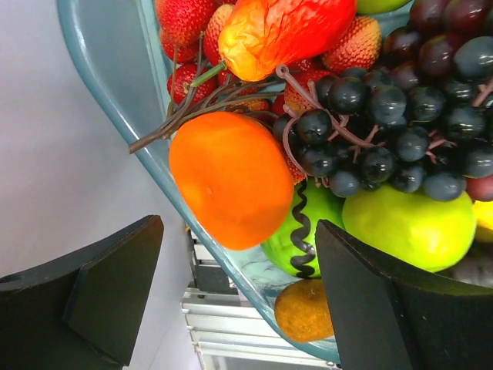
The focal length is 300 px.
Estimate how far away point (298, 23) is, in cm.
14.0
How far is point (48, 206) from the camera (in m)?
0.19
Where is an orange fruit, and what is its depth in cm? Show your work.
Pixel: (228, 167)
Opposite edges: (203, 115), (265, 239)
Size in the image = √((265 − 203)² + (239 − 115)²) = 139 px
True size ≈ 7.7 cm
Depth = focal length × true size ÷ size in the image = 300 × 7.7 ÷ 139 = 16.6 cm
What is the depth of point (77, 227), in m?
0.21
